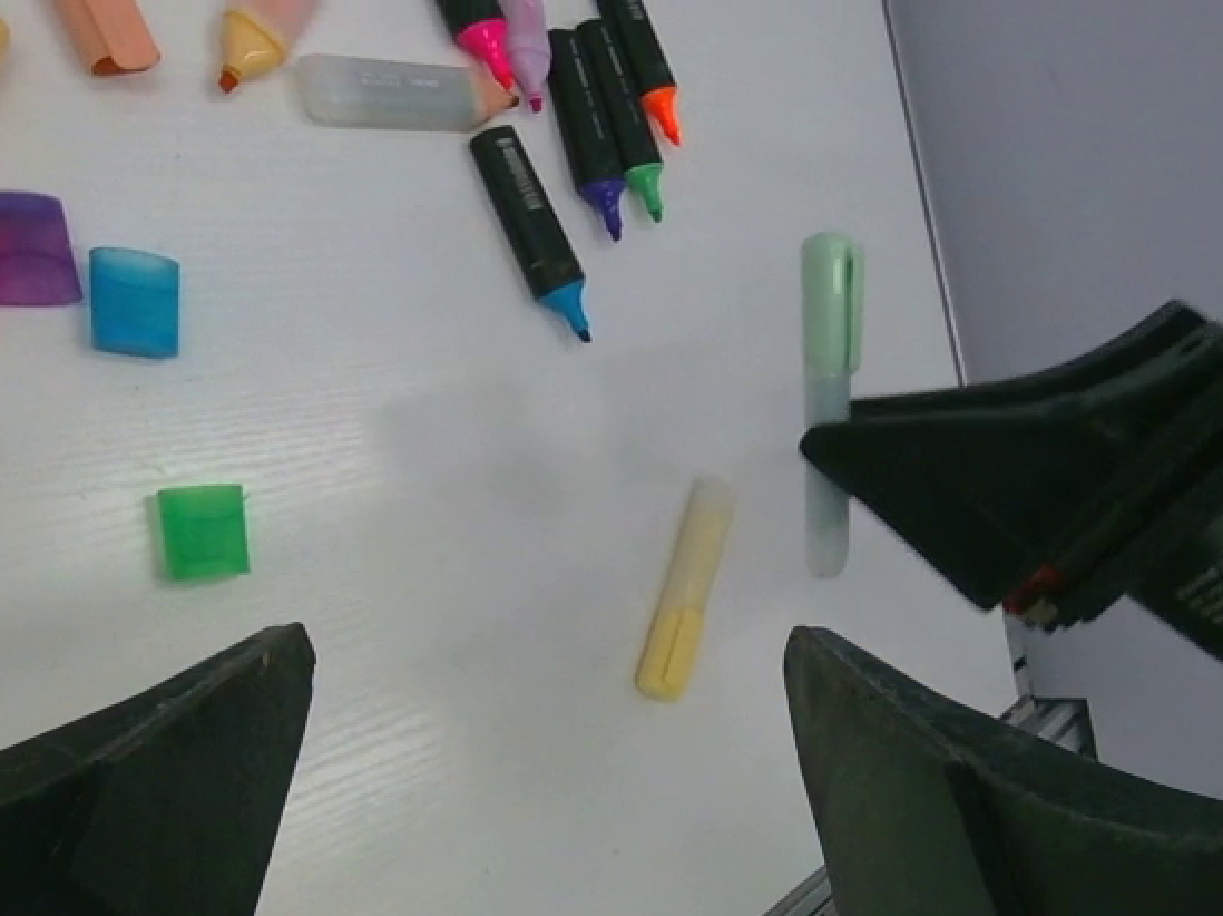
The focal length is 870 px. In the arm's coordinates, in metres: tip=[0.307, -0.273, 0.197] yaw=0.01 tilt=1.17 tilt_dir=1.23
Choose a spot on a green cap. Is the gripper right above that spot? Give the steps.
Green cap: pixel (201, 518)
Spot straight below the gripper: (214, 663)
Error right in the image ~ -0.011 m
Error up in the image ~ 0.047 m
Image right, in the arm's axes = (cos(yaw), sin(yaw)) = (cos(0.01), sin(0.01)) = (1.000, 0.010)
Image up, in the arm's axes = (-sin(yaw), cos(yaw)) = (-0.010, 1.000)
Move = error right * image right + error up * image up = -0.011 * (1.000, 0.010) + 0.047 * (-0.010, 1.000) = (-0.011, 0.047) m
Goal = tip + move = (0.307, -0.273) + (-0.011, 0.047) = (0.296, -0.226) m
Length of the move = sqrt((-0.011)**2 + 0.047**2) = 0.048 m
Lined up (within 0.02 m)? 0.048 >= 0.02, so no
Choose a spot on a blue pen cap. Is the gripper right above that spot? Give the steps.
Blue pen cap: pixel (132, 284)
Spot straight below the gripper: (214, 663)
Error right in the image ~ -0.038 m
Error up in the image ~ 0.118 m
Image right, in the arm's axes = (cos(yaw), sin(yaw)) = (cos(0.01), sin(0.01)) = (1.000, 0.010)
Image up, in the arm's axes = (-sin(yaw), cos(yaw)) = (-0.010, 1.000)
Move = error right * image right + error up * image up = -0.038 * (1.000, 0.010) + 0.118 * (-0.010, 1.000) = (-0.039, 0.118) m
Goal = tip + move = (0.307, -0.273) + (-0.039, 0.118) = (0.268, -0.155) m
Length of the move = sqrt((-0.039)**2 + 0.118**2) = 0.124 m
Lined up (within 0.02 m)? 0.124 >= 0.02, so no
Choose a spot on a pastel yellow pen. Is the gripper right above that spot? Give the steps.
Pastel yellow pen: pixel (671, 651)
Spot straight below the gripper: (214, 663)
Error right in the image ~ 0.204 m
Error up in the image ~ 0.008 m
Image right, in the arm's axes = (cos(yaw), sin(yaw)) = (cos(0.01), sin(0.01)) = (1.000, 0.010)
Image up, in the arm's axes = (-sin(yaw), cos(yaw)) = (-0.010, 1.000)
Move = error right * image right + error up * image up = 0.204 * (1.000, 0.010) + 0.008 * (-0.010, 1.000) = (0.204, 0.010) m
Goal = tip + move = (0.307, -0.273) + (0.204, 0.010) = (0.511, -0.263) m
Length of the move = sqrt(0.204**2 + 0.010**2) = 0.204 m
Lined up (within 0.02 m)? 0.204 >= 0.02, so no
